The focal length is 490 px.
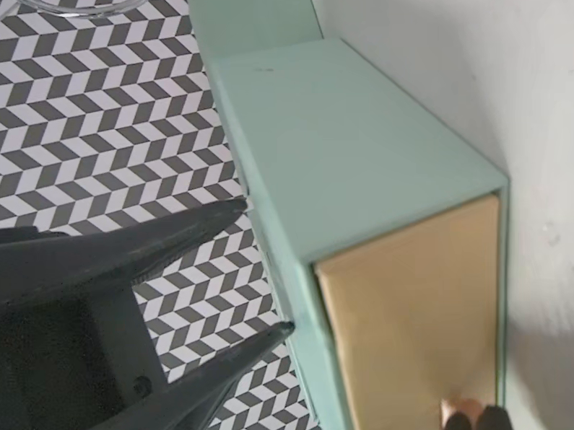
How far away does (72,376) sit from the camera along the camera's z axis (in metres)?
0.193

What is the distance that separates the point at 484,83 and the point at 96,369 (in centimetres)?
16.9

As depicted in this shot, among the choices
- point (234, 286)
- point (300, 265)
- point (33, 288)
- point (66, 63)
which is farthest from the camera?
point (234, 286)

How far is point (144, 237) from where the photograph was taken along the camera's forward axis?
7.37 inches

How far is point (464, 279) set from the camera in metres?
0.090

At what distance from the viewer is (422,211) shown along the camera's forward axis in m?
0.080

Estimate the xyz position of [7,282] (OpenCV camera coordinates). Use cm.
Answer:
(-7.6, 1.6, 17.4)

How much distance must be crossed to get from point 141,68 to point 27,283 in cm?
62.0

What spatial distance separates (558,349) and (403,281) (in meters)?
0.030

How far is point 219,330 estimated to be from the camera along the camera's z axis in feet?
2.769

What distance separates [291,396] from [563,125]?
85.4cm

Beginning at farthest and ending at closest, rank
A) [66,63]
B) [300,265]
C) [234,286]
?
[234,286]
[66,63]
[300,265]

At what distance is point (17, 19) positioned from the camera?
0.701m

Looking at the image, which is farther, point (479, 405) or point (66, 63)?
point (66, 63)

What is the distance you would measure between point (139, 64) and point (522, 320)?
2.393ft

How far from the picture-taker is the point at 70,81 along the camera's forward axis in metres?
0.735

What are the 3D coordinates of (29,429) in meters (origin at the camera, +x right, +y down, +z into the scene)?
(-0.069, 0.056, 0.177)

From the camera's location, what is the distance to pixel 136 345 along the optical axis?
0.203 m

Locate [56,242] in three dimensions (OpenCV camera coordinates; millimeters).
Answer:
(-67, 6, 180)

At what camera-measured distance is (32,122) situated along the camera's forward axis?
2.420 ft

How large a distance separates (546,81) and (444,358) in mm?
64
